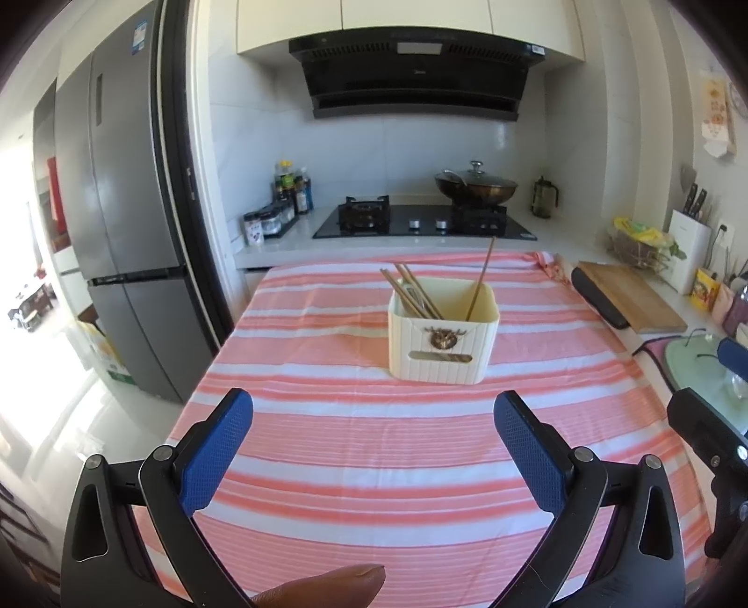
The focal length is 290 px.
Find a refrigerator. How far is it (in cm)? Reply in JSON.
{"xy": [136, 228], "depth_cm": 73.9}
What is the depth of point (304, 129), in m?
1.104
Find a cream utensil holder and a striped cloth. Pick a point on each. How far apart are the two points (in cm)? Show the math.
Cream utensil holder: pixel (448, 351), depth ~ 40.3 cm
Striped cloth: pixel (354, 465), depth ~ 33.1 cm
Gap in the image plane ~ 19.2 cm
Depth gap = 40.3 - 33.1 = 7.2 cm
Total distance = sqrt(gap in the image plane**2 + depth gap**2) = sqrt(19.2**2 + 7.2**2) = 20.5 cm
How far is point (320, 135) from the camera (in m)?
1.121
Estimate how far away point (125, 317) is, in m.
0.984
